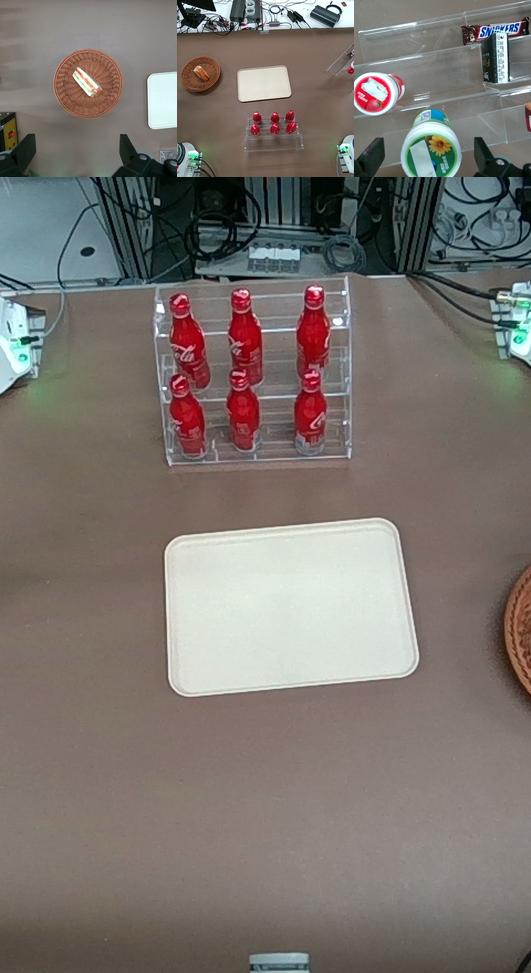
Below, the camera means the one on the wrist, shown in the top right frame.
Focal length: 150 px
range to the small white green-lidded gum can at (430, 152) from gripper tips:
2.2 centimeters
